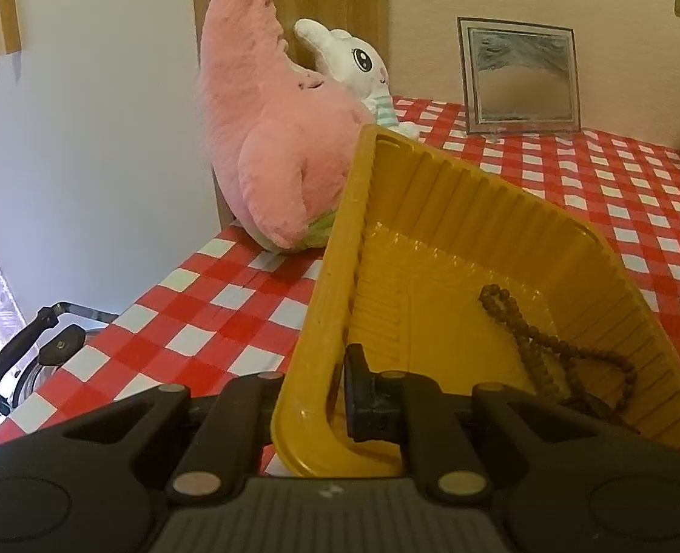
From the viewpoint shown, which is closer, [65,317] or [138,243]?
[65,317]

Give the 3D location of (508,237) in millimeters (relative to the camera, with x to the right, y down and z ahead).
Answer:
(130, -29, 332)

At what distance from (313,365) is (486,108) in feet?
1.979

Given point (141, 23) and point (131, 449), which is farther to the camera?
point (141, 23)

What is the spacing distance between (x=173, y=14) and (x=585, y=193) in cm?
49.5

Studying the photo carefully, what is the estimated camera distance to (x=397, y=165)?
30.9cm

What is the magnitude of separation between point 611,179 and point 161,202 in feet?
1.890

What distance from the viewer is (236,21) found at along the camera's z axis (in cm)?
30.1

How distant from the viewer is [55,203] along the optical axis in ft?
1.946

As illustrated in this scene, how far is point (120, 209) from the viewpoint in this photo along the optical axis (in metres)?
0.527

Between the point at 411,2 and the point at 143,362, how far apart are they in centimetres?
74.1

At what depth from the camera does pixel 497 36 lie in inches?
22.50

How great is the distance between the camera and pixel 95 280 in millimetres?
659

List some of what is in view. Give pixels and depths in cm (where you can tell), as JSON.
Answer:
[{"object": "pink plush", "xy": [270, 139], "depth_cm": 30.2}, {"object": "dark bead necklace", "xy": [543, 345]}, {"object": "white bunny plush", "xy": [355, 66], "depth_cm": 45.3}, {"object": "yellow ribbed tray", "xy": [470, 248], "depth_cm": 33.6}]

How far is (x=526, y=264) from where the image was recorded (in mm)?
338

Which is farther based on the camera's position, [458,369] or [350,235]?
[458,369]

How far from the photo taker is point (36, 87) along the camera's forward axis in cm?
47.2

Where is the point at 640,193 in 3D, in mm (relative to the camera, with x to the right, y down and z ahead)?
(397, -102, 495)
